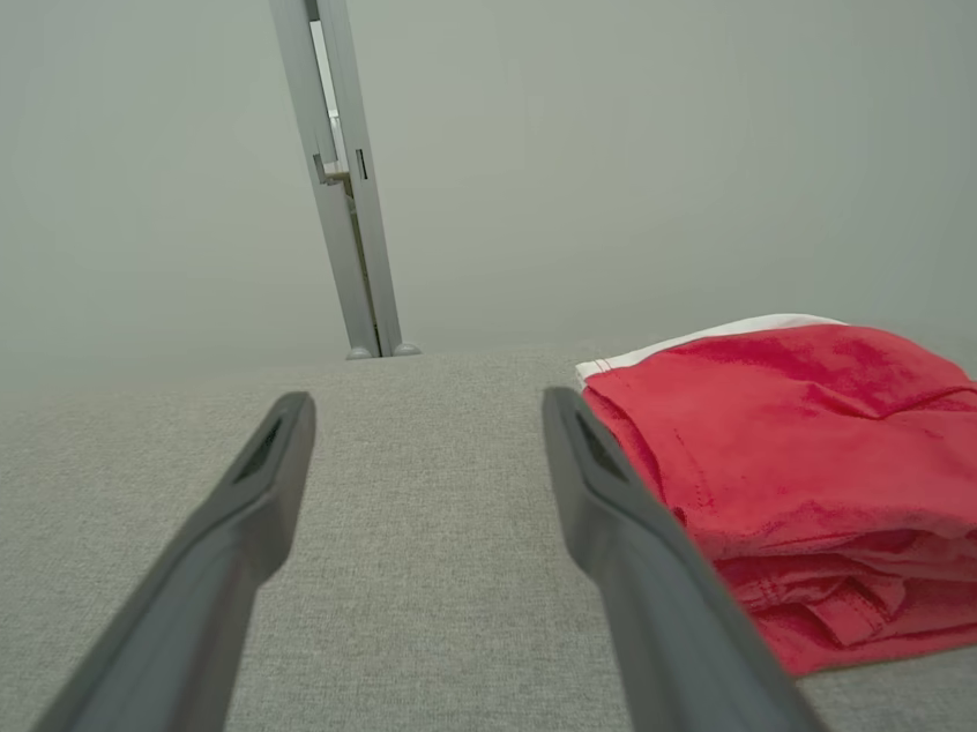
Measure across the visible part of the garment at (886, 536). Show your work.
Actual size ≈ 14.4 cm
Edge pixels: (845, 325), (910, 655)
Size in the image = √((910 - 845)² + (655 - 325)²) = 336 px
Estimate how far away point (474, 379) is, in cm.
42.3
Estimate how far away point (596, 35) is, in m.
0.595
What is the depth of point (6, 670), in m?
0.253
